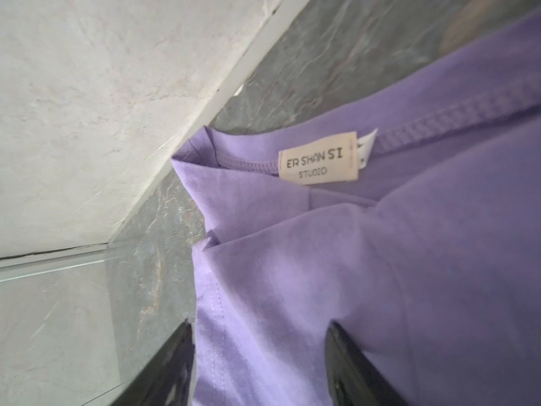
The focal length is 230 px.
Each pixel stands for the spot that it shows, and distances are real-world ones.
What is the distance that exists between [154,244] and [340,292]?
0.22 metres

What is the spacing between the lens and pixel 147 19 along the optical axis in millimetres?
117

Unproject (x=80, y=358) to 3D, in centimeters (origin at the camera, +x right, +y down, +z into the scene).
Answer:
(-40.1, 30.8, 46.1)

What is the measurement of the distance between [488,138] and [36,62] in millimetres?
201

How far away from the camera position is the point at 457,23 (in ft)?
0.22

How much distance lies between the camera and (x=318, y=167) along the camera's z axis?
0.10 metres

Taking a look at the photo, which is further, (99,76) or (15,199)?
(15,199)

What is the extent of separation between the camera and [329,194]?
0.299ft

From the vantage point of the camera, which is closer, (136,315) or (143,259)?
(143,259)

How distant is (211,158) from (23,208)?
0.917 ft

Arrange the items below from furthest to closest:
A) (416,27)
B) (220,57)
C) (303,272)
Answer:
1. (220,57)
2. (303,272)
3. (416,27)

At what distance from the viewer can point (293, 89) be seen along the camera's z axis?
107 mm

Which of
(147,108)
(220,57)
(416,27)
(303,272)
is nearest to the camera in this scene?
(416,27)

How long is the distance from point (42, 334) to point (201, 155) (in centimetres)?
56.8

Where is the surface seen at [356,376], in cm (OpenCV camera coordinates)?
(2.4, 4.6, 6.6)

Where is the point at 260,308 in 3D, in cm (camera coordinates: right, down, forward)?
(-0.5, 4.8, 11.0)

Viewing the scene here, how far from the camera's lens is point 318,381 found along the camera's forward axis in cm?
10.0

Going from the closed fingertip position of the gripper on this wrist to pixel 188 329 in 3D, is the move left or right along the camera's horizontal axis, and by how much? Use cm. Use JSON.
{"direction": "left", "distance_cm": 2.7}

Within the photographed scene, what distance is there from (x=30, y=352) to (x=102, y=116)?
0.53 meters

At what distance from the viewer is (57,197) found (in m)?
0.26

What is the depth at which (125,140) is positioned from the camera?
0.20 metres

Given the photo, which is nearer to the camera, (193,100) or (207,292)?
(207,292)

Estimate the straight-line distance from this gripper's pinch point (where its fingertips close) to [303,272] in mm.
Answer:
30

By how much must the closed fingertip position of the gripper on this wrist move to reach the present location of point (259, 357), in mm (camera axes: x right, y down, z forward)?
(-1, 27, 28)

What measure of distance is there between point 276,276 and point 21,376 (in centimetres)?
61.3

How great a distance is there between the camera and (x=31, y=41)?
0.11m

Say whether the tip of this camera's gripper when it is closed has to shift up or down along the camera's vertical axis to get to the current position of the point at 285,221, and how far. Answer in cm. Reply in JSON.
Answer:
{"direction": "up", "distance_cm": 4.3}
